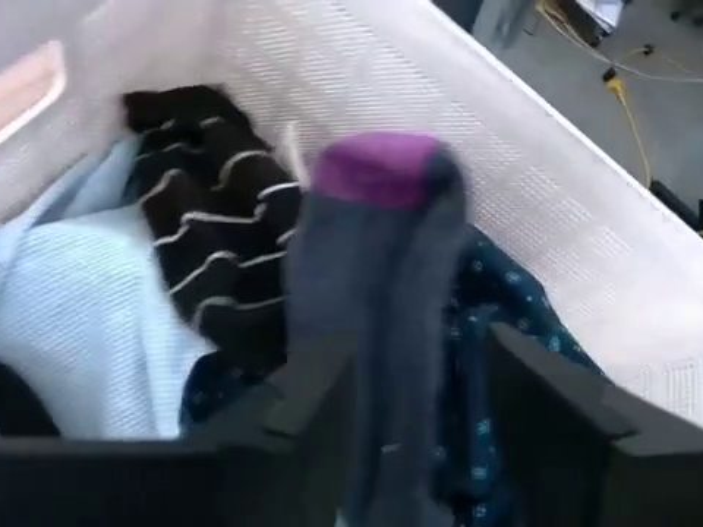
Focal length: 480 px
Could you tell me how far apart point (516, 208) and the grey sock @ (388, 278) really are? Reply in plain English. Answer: About 14.0 centimetres, straight-line.
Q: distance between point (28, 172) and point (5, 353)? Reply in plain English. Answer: Roughly 6.6 centimetres in a straight line.
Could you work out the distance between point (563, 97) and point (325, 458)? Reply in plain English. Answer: Close to 226.9 centimetres.
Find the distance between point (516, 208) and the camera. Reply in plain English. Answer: Depth: 25.6 centimetres.
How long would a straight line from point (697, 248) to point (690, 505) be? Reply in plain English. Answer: Around 24.3 centimetres.
